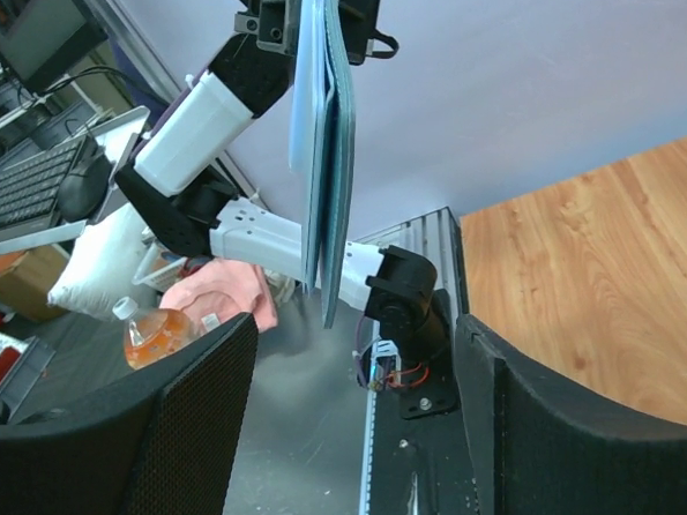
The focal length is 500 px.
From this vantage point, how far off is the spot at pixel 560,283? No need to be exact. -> About 24 inches.
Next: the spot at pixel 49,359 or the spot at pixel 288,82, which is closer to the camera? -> The spot at pixel 288,82.
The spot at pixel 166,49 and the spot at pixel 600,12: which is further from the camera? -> The spot at pixel 166,49.
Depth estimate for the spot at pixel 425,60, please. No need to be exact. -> About 28 inches.
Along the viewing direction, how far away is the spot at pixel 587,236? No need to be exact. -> About 25 inches.
